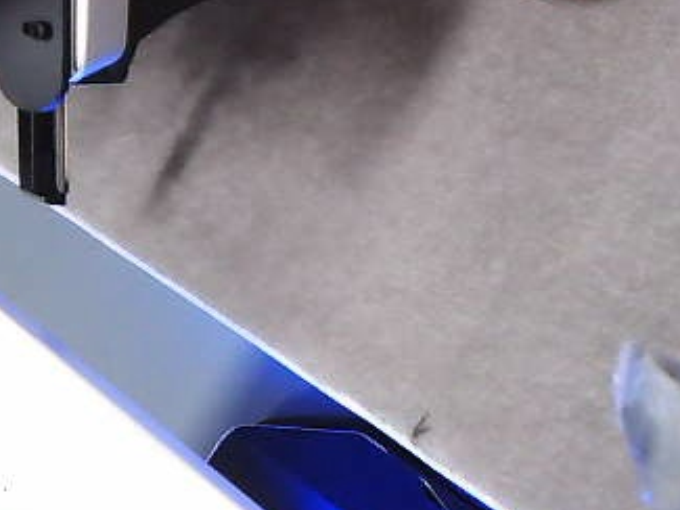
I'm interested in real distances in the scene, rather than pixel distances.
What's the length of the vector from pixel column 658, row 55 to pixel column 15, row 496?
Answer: 30.2cm
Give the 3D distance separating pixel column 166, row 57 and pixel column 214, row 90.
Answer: 3.4cm
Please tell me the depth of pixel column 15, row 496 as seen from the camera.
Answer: 38.5cm
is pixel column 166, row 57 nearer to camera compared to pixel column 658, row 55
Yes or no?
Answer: no
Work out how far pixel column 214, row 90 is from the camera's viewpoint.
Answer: 41.2cm
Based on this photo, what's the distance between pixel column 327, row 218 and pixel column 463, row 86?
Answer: 7.5cm
